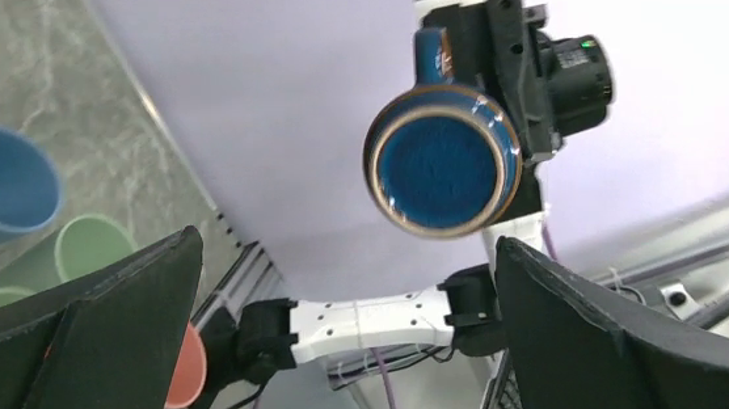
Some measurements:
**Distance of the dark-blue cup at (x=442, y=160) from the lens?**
19.1 cm

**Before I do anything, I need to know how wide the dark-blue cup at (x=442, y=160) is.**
5.8 cm

